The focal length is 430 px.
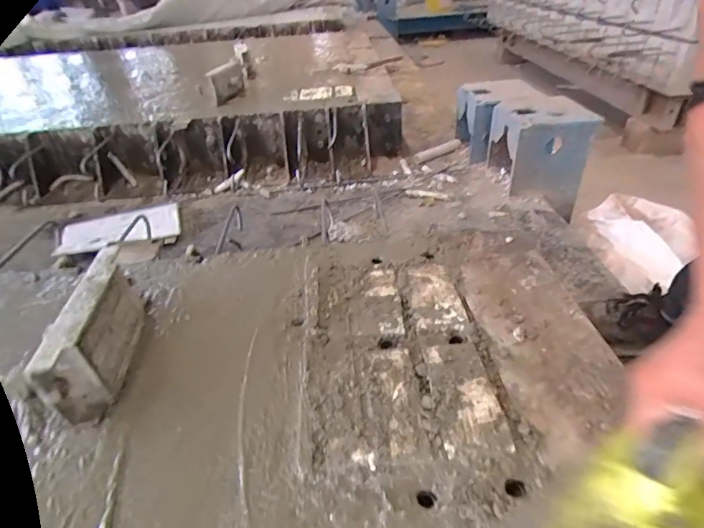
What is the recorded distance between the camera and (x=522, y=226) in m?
1.086

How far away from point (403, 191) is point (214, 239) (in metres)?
0.556

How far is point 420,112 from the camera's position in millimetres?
1939

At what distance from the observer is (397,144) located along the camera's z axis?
1479 millimetres

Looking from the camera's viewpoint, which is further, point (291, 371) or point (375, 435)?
point (291, 371)

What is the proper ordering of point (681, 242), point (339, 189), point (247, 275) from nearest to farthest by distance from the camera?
point (247, 275)
point (681, 242)
point (339, 189)

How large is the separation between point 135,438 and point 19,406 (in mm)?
159

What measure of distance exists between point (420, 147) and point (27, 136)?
1320mm

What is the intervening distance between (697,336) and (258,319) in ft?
1.514

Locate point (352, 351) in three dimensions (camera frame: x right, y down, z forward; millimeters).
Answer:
(0, 106, 521)

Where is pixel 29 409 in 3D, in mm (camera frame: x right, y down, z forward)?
(-358, 161, 476)

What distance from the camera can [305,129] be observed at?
4.469ft

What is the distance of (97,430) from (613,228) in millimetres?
1171

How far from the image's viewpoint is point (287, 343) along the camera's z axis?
1.783ft

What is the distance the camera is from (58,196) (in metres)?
1.365

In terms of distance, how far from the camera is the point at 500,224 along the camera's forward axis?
1102mm

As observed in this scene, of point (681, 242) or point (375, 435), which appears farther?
point (681, 242)

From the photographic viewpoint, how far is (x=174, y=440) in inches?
17.54

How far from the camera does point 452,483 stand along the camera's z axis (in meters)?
0.387

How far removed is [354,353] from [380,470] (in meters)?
0.148

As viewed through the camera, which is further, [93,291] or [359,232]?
[359,232]

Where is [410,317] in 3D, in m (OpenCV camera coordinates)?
(0.077, 0.070, 0.560)

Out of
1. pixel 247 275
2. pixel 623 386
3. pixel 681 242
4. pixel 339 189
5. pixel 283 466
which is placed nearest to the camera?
pixel 283 466
